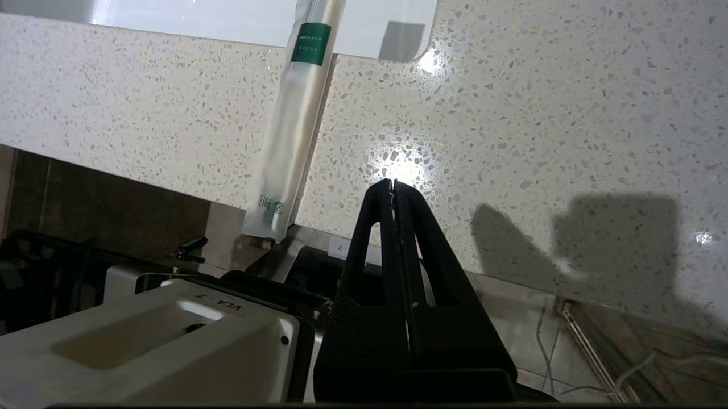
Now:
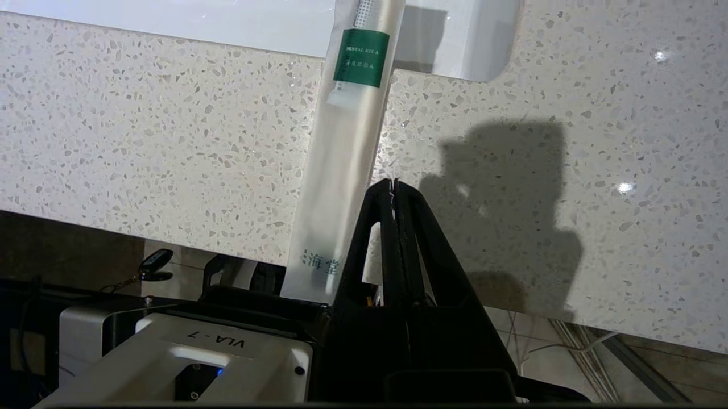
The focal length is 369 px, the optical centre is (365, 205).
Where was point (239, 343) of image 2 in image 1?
[236, 307]
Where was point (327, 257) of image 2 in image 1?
[275, 199]
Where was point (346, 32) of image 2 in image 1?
[301, 26]
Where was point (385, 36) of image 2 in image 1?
[327, 27]
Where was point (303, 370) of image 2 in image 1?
[288, 340]
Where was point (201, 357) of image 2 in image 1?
[200, 311]
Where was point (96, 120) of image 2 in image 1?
[134, 96]
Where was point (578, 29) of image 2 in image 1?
[482, 17]
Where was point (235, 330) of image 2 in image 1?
[238, 299]
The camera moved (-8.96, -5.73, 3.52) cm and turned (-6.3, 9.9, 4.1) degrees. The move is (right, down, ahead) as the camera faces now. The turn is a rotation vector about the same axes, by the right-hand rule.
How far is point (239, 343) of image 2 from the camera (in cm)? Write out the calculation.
In image 1: (236, 307)
Lens distortion: small
With the camera's turn undone = (236, 307) rotated by (6.3, -9.9, -4.1) degrees = (171, 282)
Parallax in x = 171 - 239 = -68 px
Pixels from centre = 171 - 365 = -194 px
Depth = (focal length * move right - pixels from centre * move ahead) / parallax = (369 * (-8.96) - (-194) * 3.52) / (-68) = (-3306.24 - (-682.88)) / (-68) = -2623.36 / (-68) = 38.6 cm
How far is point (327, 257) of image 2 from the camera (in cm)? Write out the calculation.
In image 1: (275, 199)
Lens distortion: small
With the camera's turn undone = (275, 199) rotated by (6.3, -9.9, -4.1) degrees = (201, 166)
Parallax in x = 201 - 327 = -126 px
Pixels from centre = 201 - 365 = -164 px
Depth = (focal length * move right - pixels from centre * move ahead) / parallax = (369 * (-8.96) - (-164) * 3.52) / (-126) = (-3306.24 - (-577.28)) / (-126) = -2728.96 / (-126) = 21.7 cm
